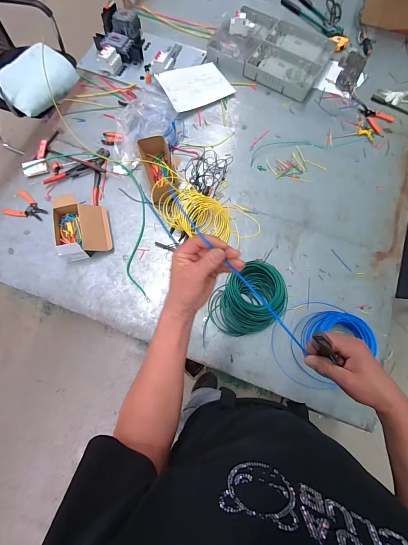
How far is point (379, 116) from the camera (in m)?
1.266
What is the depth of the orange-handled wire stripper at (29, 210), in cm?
106.9
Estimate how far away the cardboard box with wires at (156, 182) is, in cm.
109.7
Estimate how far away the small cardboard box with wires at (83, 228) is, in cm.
102.3
